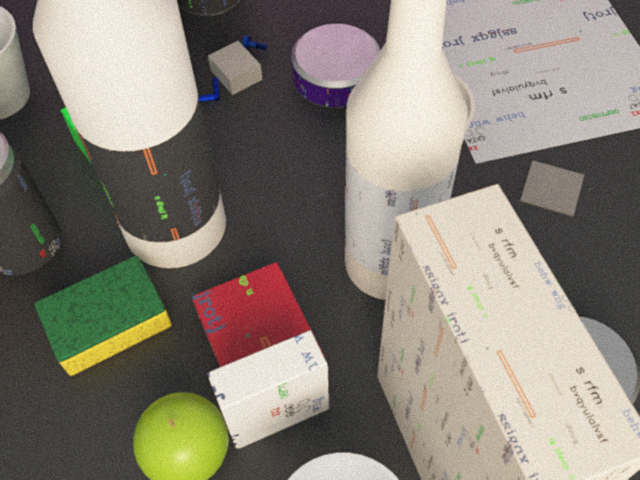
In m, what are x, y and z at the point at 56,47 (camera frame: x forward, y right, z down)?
(0.439, -0.153, -0.112)

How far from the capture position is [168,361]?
0.590 meters

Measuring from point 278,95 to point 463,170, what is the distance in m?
0.195

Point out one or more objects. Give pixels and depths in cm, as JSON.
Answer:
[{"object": "box", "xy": [272, 388], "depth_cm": 48.8}, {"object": "block", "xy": [235, 67], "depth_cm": 73.1}]

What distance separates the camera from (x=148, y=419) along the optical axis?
0.508m

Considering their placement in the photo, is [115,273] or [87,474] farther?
[115,273]

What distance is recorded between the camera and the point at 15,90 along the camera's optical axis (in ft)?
2.338

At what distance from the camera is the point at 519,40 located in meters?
0.770

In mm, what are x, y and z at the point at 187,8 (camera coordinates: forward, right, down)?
(794, -139, -243)

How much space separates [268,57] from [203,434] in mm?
410

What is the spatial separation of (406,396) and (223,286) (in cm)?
17.4

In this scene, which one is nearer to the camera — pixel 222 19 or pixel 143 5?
pixel 143 5

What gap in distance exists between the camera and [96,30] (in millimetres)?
429

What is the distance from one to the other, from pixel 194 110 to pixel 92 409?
0.238 meters

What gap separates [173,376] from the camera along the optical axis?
0.583 metres

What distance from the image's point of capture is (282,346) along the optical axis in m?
0.501

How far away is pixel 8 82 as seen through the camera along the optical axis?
0.697 metres

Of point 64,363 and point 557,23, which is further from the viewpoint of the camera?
point 557,23
